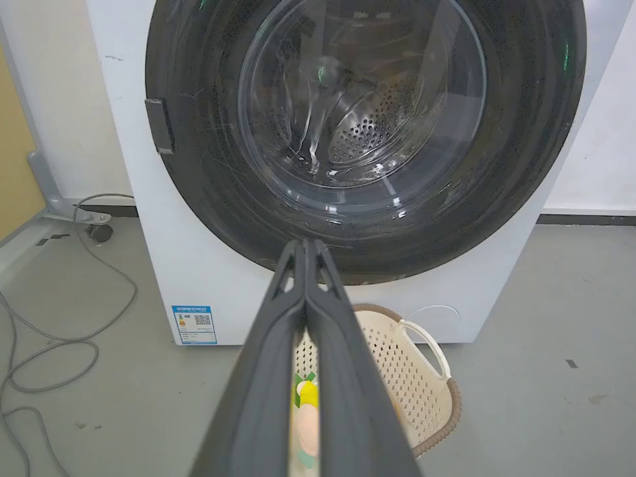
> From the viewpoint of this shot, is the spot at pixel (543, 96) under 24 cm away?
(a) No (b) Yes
(a)
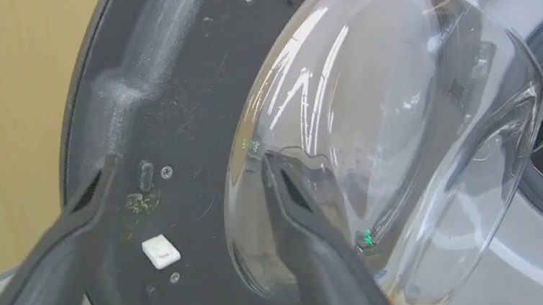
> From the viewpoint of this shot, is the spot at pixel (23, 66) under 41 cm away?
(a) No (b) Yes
(a)
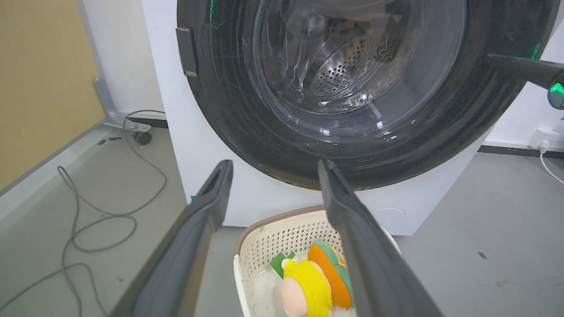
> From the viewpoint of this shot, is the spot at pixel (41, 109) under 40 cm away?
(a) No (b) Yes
(a)
